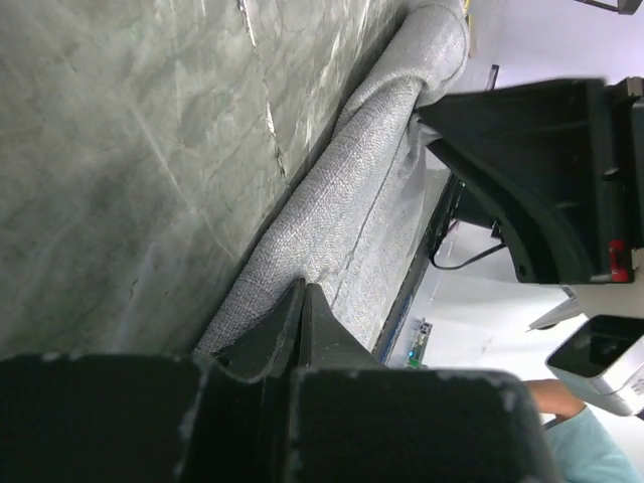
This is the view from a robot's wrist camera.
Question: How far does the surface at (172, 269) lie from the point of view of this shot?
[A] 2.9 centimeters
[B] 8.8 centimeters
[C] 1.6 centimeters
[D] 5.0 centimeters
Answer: B

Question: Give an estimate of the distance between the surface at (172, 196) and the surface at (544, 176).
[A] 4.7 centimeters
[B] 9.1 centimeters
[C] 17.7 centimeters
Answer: C

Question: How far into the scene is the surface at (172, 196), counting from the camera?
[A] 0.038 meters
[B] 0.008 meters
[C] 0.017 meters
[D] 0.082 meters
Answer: D

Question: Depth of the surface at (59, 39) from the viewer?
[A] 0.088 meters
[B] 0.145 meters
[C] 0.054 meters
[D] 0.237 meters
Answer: C

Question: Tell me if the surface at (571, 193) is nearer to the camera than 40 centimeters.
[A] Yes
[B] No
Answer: A

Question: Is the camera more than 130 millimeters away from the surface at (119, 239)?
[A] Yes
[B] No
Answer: B

